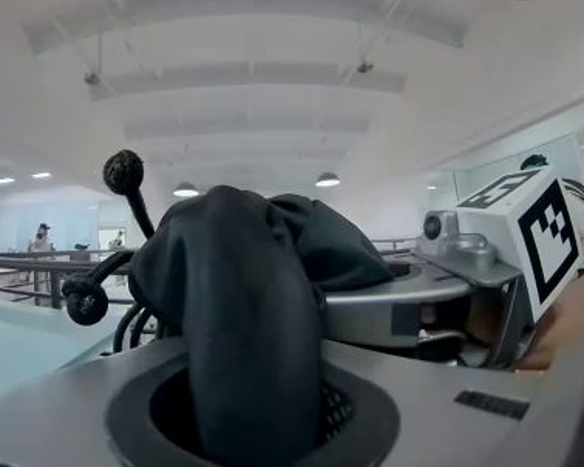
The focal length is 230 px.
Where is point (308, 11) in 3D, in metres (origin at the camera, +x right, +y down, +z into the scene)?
(0.319, -2.546, 2.070)

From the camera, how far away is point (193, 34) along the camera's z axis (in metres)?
2.23

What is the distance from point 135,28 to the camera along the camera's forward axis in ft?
5.81

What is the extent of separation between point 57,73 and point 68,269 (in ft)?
10.94

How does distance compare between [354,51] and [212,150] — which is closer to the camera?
[354,51]

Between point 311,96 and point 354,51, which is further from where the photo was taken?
point 311,96

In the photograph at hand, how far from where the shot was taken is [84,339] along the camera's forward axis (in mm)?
683

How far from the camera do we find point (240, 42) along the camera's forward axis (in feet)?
8.47

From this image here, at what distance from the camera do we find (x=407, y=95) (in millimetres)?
4019

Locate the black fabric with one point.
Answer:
(241, 325)

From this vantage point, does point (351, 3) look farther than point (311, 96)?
No

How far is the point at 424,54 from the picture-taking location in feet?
9.69

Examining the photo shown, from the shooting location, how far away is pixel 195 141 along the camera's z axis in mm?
4759

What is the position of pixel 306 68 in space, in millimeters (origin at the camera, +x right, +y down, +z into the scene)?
(345, -2702, 3371)

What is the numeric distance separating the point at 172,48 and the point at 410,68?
3.92 m

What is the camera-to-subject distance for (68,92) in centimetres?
221.7

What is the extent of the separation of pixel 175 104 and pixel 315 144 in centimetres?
344.0

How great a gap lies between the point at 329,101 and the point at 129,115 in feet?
13.34
